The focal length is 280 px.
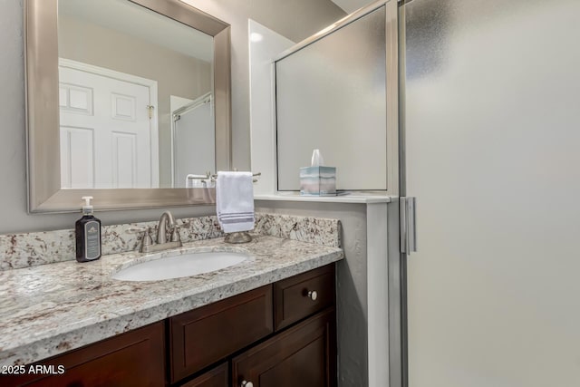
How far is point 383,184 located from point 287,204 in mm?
413

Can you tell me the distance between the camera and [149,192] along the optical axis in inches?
43.1

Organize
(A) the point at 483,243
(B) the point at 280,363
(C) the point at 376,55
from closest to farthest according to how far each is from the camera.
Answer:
(B) the point at 280,363 → (A) the point at 483,243 → (C) the point at 376,55

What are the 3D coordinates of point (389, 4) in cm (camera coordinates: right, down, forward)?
(39, -75, 110)

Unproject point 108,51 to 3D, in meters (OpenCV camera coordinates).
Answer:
(-0.66, -0.51, 1.01)

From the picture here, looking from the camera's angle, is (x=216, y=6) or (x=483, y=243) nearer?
(x=483, y=243)

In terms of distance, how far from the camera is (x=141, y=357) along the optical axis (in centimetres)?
55

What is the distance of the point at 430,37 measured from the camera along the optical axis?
1026 mm

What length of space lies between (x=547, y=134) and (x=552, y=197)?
19 centimetres

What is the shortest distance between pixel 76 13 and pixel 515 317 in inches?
70.4

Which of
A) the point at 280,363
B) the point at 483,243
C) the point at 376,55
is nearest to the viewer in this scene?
the point at 280,363

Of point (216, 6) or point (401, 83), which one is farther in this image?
point (216, 6)

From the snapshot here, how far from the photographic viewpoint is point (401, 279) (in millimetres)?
1088

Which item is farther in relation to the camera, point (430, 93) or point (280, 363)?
point (430, 93)

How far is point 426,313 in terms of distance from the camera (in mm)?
1082

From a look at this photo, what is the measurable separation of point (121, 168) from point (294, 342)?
86cm

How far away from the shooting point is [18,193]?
833 mm

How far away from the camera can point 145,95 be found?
1099 millimetres

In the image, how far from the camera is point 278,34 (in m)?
1.60

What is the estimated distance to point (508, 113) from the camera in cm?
88

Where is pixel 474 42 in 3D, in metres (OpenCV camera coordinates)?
(0.63, -0.51, 0.94)

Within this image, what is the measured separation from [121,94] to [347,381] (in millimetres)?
1337

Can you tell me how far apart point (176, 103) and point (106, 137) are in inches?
12.2
